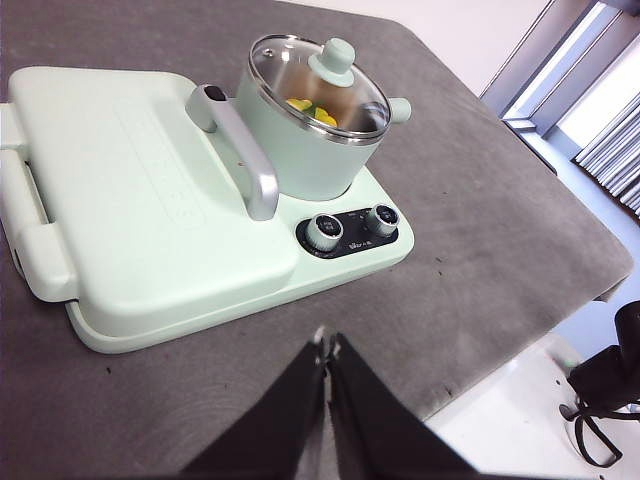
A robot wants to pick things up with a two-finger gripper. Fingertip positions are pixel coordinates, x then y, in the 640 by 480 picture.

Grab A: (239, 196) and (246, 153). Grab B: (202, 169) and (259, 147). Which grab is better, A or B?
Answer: B

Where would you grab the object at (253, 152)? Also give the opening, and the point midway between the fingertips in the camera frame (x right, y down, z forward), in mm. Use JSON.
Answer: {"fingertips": [[215, 183], [280, 183]], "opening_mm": 58, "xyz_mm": [-66, -48, 384]}

